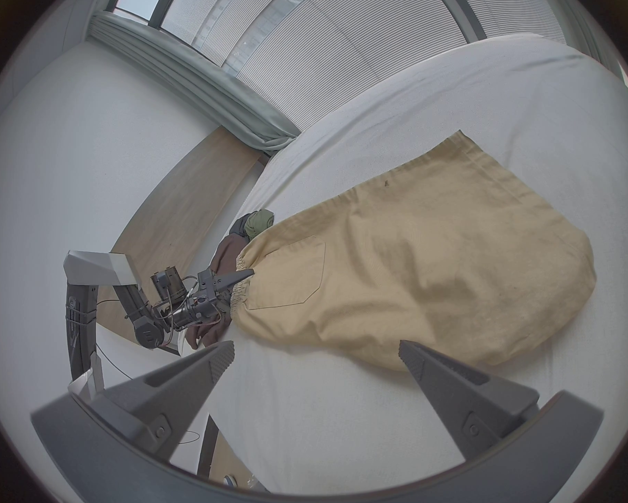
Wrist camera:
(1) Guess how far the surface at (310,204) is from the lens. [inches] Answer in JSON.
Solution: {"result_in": 16.0}
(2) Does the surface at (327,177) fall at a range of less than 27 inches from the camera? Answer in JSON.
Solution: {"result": true}
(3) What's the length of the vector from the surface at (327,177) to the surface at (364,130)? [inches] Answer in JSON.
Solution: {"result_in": 7.5}
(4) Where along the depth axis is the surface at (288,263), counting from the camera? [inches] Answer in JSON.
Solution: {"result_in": 11.8}
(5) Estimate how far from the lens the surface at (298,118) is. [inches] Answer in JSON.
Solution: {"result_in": 43.9}
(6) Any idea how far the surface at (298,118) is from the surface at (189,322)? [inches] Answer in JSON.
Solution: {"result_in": 54.2}
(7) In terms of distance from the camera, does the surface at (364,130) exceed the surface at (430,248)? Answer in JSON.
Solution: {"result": true}
